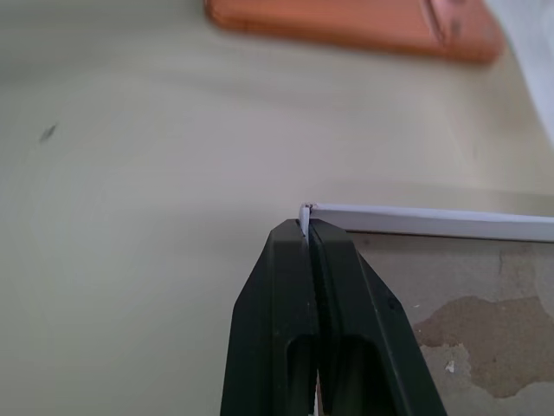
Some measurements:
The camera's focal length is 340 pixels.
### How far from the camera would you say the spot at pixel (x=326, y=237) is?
Somewhere near 80 millimeters.

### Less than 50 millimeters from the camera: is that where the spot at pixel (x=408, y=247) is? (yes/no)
no

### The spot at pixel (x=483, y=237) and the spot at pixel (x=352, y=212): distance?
Somewhere around 53 millimeters.

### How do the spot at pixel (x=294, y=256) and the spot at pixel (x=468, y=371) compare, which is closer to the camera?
It looks like the spot at pixel (x=294, y=256) is nearer.

